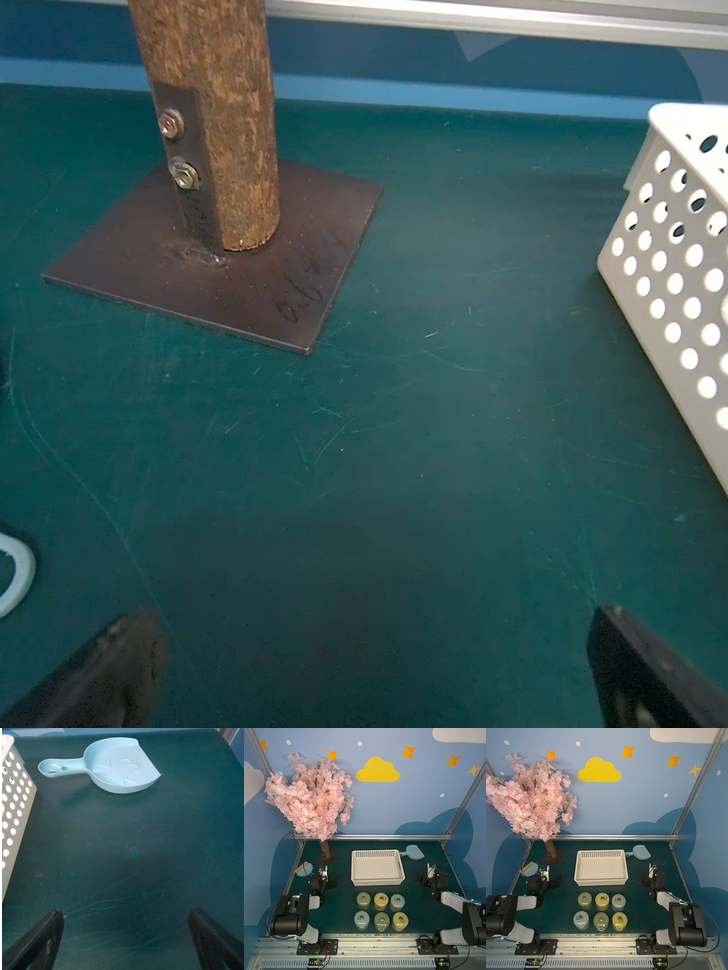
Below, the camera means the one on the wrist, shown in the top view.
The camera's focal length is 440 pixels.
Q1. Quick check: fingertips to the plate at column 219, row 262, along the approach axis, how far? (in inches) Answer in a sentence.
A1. The remaining forward travel before the fingers are even with the plate at column 219, row 262 is 6.6 in.

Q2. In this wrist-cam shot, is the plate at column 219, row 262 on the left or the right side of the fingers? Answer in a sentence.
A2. Aligning the TCP with the plate at column 219, row 262 requires a shift to the left.

